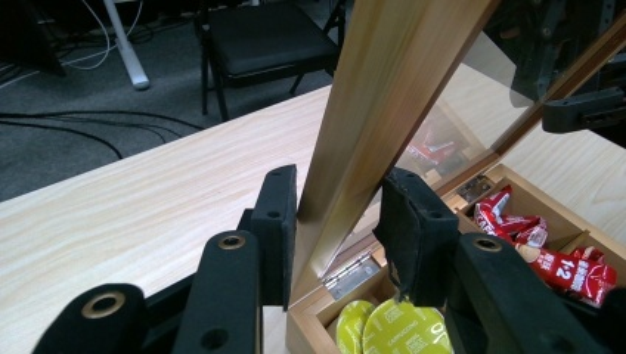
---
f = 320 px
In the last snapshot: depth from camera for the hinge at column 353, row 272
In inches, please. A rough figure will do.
Around 8 inches.

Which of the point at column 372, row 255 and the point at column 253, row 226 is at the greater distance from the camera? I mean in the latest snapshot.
The point at column 372, row 255.

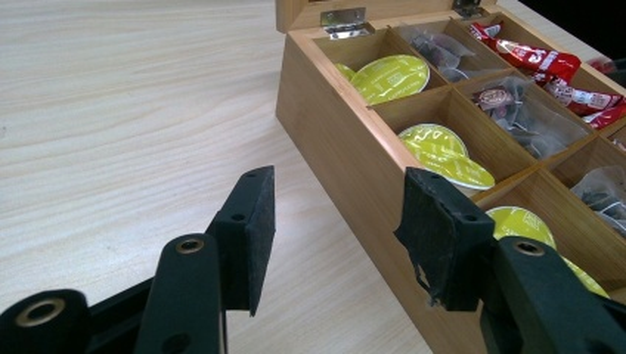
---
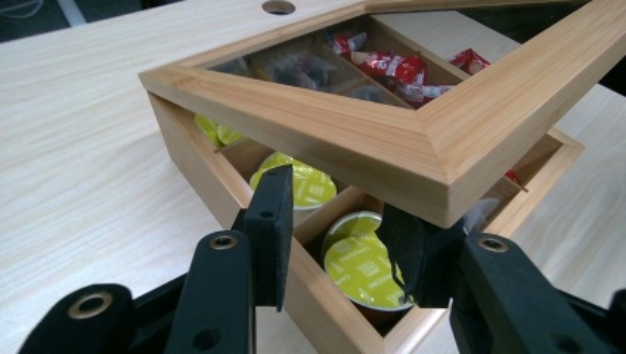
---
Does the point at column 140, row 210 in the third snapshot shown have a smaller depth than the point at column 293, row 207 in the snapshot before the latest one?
Nope.

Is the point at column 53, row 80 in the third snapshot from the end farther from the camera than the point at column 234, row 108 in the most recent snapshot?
Yep.

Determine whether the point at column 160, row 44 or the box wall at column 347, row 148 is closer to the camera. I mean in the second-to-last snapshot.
The box wall at column 347, row 148.

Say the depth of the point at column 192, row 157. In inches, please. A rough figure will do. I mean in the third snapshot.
Around 8 inches.

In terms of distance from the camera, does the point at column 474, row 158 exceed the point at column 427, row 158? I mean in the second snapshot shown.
Yep.

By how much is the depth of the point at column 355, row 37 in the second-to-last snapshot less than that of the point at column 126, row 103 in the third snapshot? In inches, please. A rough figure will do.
4 inches.

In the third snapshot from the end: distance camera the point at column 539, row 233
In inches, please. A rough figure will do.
Around 10 inches.

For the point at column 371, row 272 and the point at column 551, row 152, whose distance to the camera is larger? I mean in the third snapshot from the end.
The point at column 551, row 152.

